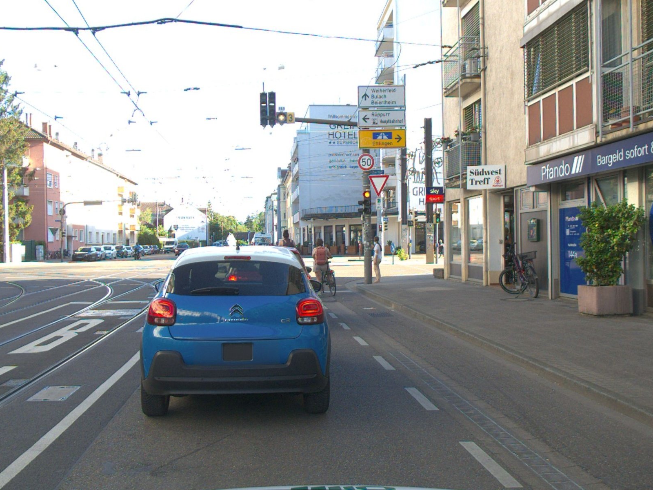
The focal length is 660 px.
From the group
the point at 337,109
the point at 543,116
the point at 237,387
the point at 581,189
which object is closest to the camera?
the point at 237,387

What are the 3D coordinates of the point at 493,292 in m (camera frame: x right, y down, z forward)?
(4.21, 1.15, 16.77)

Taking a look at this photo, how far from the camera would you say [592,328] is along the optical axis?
33.3 feet

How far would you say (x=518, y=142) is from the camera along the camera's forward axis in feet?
55.5

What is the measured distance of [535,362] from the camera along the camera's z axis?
8.03 m

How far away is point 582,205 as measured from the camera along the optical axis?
12.2m

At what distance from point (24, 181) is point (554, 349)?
2697 inches

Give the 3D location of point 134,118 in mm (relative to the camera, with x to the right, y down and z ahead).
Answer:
(-6107, -3850, 20810)

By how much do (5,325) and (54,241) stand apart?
206 ft

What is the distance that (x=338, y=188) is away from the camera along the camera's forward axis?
74302 mm

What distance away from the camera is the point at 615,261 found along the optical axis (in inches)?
452

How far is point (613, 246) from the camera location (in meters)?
11.9

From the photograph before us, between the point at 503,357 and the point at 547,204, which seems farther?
the point at 547,204

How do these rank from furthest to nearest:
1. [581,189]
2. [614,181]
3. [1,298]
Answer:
1. [1,298]
2. [581,189]
3. [614,181]

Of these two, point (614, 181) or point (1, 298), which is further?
point (1, 298)

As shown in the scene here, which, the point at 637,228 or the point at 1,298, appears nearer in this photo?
the point at 637,228

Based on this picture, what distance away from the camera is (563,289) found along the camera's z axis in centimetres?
1483

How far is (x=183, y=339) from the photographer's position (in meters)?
5.47

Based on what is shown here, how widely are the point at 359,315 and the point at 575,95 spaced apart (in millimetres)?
6150

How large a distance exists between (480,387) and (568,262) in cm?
837

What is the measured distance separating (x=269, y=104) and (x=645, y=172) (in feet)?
45.7

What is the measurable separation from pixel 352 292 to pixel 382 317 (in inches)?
281

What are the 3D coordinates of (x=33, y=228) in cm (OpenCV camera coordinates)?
(-3046, -167, 6767)
